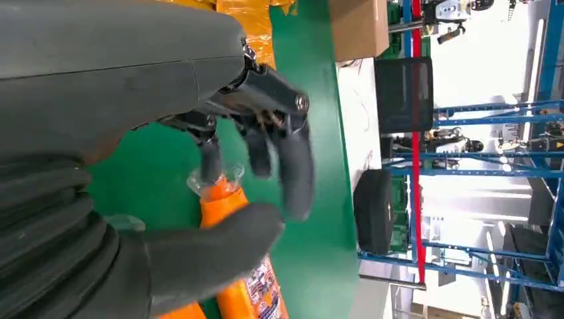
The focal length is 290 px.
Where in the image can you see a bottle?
(252, 292)

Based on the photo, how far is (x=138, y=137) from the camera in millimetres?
286

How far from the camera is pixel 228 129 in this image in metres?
0.399

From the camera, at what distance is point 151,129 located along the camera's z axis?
30.0 cm
